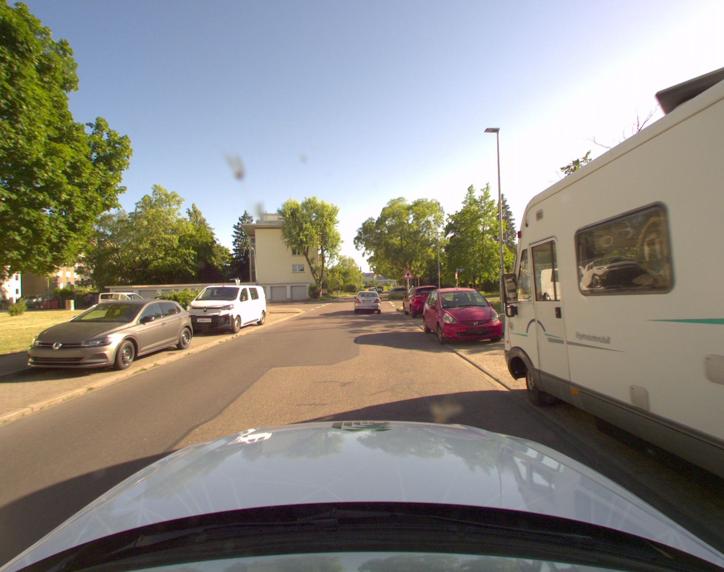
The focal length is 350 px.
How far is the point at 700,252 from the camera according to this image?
2.17 m

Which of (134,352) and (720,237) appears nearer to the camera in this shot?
(720,237)

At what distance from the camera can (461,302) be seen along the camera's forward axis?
1179 cm

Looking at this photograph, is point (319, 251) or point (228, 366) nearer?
point (228, 366)

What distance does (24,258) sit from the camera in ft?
34.4

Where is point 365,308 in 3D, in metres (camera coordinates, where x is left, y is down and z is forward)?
(-0.17, 1.33, 21.30)

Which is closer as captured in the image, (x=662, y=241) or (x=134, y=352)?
(x=662, y=241)

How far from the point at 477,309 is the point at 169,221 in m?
54.3

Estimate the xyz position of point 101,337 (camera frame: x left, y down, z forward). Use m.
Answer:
(5.25, 1.01, 7.02)

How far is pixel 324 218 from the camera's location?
5291 cm

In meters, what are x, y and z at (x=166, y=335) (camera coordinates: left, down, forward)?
(5.00, 1.25, 8.93)

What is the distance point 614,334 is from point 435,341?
763 centimetres

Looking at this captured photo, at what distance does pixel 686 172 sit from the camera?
2212 mm

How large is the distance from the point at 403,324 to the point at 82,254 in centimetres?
1320

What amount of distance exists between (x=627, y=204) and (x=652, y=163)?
1.12 ft

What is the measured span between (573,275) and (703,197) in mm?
1413

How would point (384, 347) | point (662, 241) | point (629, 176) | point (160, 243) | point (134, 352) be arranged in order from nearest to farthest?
point (662, 241) < point (629, 176) < point (134, 352) < point (384, 347) < point (160, 243)

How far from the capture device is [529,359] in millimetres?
4484

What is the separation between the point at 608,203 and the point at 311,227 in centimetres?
5025

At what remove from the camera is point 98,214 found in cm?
1226

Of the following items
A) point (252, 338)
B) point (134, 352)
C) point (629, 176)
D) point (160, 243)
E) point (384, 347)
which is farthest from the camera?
point (160, 243)

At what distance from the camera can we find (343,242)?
56527 millimetres

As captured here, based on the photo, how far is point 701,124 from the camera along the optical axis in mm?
2111
